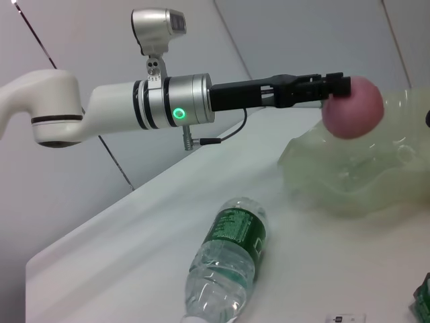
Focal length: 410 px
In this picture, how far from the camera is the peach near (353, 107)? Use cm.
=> 38.0 cm
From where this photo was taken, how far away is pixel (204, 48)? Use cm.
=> 88.7 cm
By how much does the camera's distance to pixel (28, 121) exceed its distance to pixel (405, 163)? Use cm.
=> 33.6 cm
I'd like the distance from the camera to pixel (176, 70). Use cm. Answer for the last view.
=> 87.9 cm
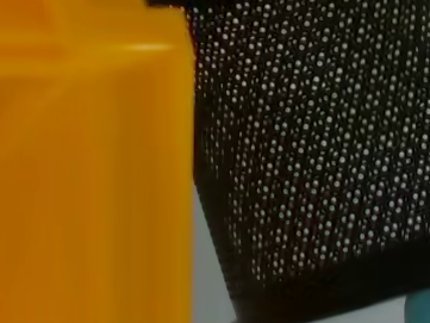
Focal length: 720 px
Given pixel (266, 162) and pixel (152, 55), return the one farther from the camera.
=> Pixel (266, 162)
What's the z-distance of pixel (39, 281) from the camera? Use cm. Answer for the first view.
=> 65.2 cm
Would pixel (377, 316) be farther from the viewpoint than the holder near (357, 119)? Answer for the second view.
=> Yes
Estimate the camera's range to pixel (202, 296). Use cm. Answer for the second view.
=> 35.5 cm
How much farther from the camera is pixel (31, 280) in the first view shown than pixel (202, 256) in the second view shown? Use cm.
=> 31.1 cm
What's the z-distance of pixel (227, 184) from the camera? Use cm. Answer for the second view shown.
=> 16.4 cm
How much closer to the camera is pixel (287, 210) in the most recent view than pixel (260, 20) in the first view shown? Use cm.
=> 61.9 cm
